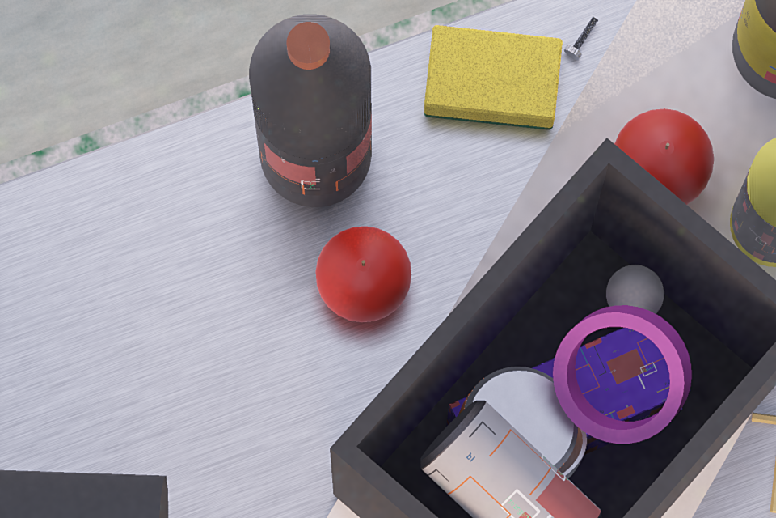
Please work out how wide the ball is. Tell me briefly. -> Best guess: 0.04 m.
Measure the sponge located at (492, 77) for me, longest side. Tell me briefly. -> Around 0.10 m long.
how wide the sponge located at (492, 77) is? Tell me briefly. -> I'd say 0.07 m.
Not the length, the width: how wide is the roll of tape? Tell me briefly. -> I'd estimate 0.10 m.
Please determine how far apart the sponge located at (492, 77) and the bottle located at (312, 109) are. Tell me briefly. -> Roughly 0.27 m in a straight line.
